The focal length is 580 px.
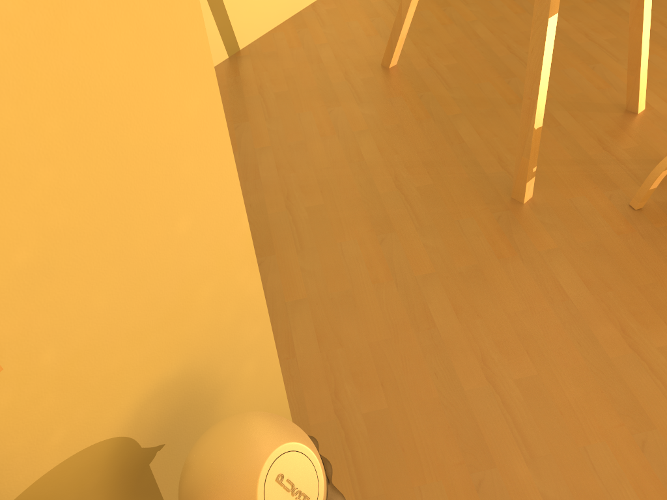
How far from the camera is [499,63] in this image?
2.59m

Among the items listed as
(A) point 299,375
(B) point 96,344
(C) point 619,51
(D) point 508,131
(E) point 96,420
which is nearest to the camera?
(B) point 96,344

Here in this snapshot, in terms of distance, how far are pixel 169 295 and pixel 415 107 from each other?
5.80ft

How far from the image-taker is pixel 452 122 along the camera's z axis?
228cm

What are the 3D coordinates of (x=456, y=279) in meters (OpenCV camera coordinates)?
(0.36, 0.09, 1.69)

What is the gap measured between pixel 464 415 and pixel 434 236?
62 cm

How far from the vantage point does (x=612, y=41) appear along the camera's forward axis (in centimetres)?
267

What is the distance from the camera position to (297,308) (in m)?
1.65

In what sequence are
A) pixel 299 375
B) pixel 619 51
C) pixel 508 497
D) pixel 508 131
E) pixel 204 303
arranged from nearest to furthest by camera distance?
pixel 204 303, pixel 508 497, pixel 299 375, pixel 508 131, pixel 619 51

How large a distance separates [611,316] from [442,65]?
148 centimetres

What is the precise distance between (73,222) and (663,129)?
7.17ft

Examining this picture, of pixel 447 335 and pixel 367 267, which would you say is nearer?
pixel 447 335

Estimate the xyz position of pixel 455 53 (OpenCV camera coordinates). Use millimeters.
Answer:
(567, -912, 2682)

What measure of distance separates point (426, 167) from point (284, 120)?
2.13ft

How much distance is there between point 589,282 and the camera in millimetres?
1654

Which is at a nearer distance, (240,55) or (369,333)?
(369,333)

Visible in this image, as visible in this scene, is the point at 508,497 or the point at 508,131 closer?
the point at 508,497

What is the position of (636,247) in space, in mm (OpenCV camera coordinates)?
(911, -7, 1739)

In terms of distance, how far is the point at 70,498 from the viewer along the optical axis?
0.81 metres

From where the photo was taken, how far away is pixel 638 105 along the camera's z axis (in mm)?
2217

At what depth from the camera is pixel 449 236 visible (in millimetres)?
1823

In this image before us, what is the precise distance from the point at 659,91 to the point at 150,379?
2334mm

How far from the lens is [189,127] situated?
0.75m
